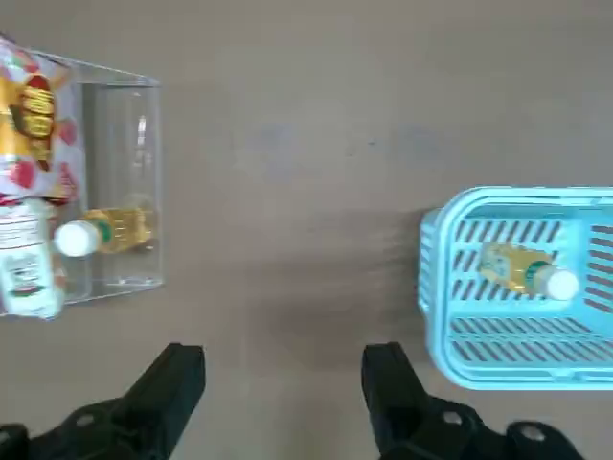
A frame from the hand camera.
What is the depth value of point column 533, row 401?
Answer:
About 622 mm.
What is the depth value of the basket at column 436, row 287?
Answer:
About 412 mm.
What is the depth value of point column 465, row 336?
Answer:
About 520 mm.
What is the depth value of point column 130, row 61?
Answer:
About 547 mm.
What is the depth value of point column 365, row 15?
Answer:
About 544 mm.
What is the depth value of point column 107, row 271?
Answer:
About 580 mm.
